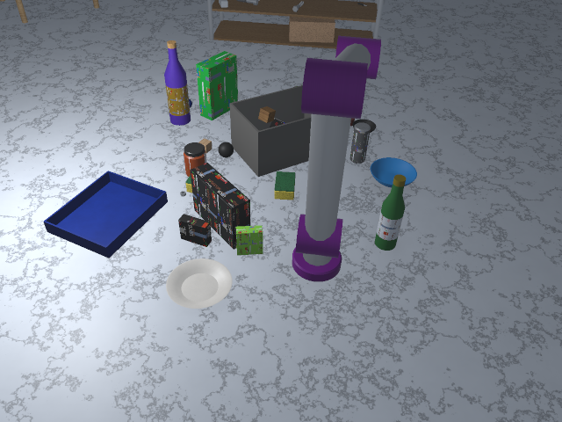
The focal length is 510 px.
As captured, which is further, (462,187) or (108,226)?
(462,187)

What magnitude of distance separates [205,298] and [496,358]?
0.699 meters

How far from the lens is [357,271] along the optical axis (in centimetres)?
135.2

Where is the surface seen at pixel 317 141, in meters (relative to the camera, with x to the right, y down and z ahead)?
(0.072, -0.136, 0.997)

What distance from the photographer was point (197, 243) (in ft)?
4.627

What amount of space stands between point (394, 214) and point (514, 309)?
1.236 ft

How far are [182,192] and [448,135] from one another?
998 millimetres

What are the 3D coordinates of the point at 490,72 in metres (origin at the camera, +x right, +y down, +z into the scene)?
(0.945, -0.624, 2.286)

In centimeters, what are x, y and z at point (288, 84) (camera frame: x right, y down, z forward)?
(3.2, -53.3, 214.2)

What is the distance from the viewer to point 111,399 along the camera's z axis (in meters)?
1.060

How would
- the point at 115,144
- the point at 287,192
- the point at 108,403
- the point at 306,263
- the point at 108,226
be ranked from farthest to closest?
the point at 115,144, the point at 287,192, the point at 108,226, the point at 306,263, the point at 108,403

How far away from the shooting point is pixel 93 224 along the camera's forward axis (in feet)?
4.774

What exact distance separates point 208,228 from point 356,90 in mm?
650

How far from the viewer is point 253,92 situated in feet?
6.826

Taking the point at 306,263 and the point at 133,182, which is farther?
the point at 133,182

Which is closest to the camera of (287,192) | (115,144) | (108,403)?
(108,403)

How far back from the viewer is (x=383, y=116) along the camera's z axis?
1.966m

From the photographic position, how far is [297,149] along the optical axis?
166.7 cm

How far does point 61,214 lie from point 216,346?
25.11 inches

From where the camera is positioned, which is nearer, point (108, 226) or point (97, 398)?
point (97, 398)

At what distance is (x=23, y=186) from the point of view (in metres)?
1.580

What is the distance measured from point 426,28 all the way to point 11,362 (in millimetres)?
2427

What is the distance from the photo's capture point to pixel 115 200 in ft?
5.052
